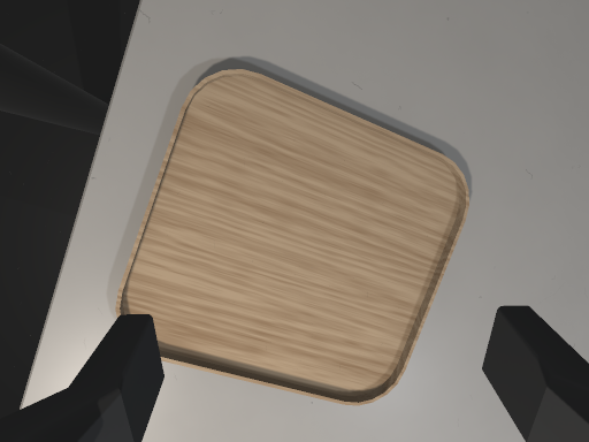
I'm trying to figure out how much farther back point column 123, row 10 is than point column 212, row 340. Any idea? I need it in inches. 30.3
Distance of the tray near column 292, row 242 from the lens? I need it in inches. 13.3
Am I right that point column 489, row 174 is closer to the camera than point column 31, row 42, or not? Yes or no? Yes.
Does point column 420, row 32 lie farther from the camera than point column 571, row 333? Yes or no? No.
